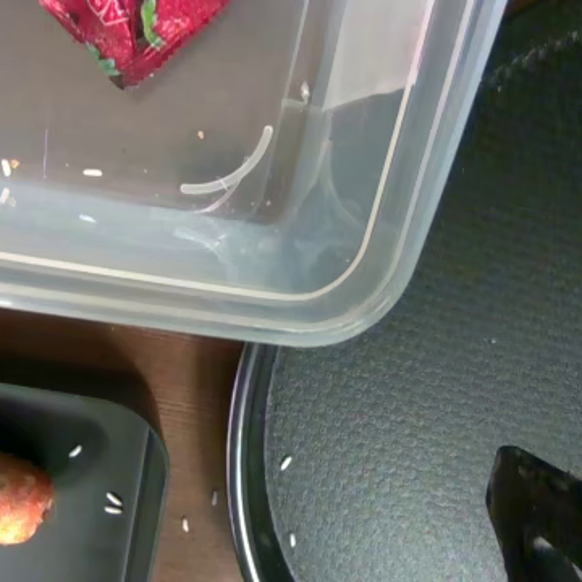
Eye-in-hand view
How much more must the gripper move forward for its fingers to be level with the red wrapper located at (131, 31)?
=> 0.114 m from the fingertips.
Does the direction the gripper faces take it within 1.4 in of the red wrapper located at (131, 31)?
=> no
